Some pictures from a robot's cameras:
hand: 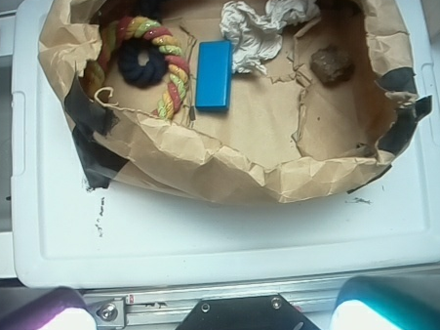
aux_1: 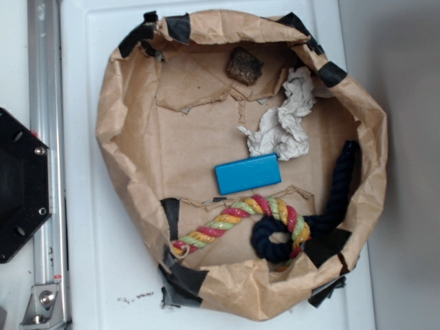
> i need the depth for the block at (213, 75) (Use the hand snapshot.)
29.8 centimetres
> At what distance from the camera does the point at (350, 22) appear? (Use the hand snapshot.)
31.2 centimetres
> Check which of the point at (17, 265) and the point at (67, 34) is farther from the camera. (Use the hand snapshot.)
The point at (17, 265)
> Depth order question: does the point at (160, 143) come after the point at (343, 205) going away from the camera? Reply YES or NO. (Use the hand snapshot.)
NO
